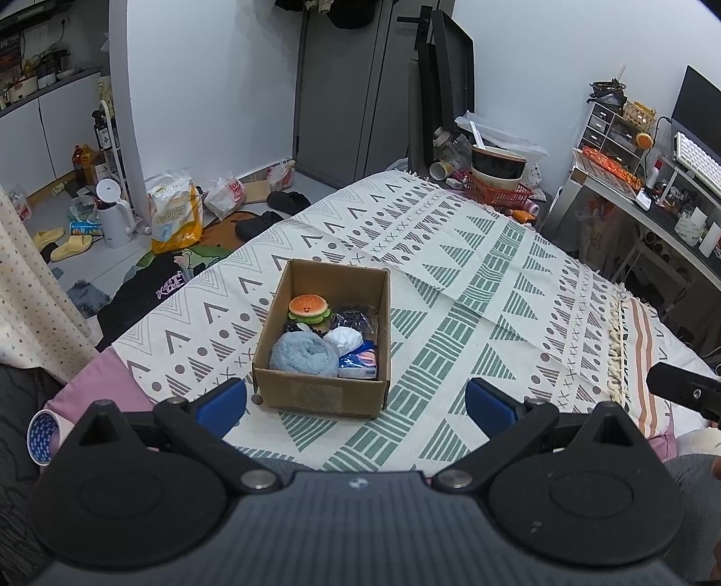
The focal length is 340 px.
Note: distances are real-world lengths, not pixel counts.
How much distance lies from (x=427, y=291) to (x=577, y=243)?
0.849 m

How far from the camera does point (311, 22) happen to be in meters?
1.230

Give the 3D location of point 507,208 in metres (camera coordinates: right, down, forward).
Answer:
(0.433, -0.264, 0.873)

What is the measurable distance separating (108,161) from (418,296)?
64.99 inches

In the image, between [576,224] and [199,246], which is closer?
[576,224]

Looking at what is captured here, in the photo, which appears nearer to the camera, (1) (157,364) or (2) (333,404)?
(2) (333,404)

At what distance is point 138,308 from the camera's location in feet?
2.967

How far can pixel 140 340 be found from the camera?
17.75 inches

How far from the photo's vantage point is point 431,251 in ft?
2.245

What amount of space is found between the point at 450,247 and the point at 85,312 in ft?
4.132

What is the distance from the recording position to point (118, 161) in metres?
1.171

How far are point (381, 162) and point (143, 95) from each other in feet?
3.667

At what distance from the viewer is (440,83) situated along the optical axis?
2.615 ft

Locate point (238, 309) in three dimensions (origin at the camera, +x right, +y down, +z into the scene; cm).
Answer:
(-19.5, 1.6, 52.8)

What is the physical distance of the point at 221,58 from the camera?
1.075 meters

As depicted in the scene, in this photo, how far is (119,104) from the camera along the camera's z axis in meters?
0.931

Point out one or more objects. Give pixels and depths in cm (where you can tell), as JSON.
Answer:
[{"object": "rolled light-blue towel", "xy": [304, 356], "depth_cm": 39.1}, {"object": "desk", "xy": [654, 217]}, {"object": "dark shiny packet", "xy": [354, 316], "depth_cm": 49.2}, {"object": "white kettle", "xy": [113, 212], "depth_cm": 111.0}, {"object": "blue tissue pack", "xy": [359, 363], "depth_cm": 43.3}, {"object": "brown cardboard box", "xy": [316, 395], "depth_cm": 37.5}]

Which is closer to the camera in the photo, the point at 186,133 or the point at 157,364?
the point at 157,364
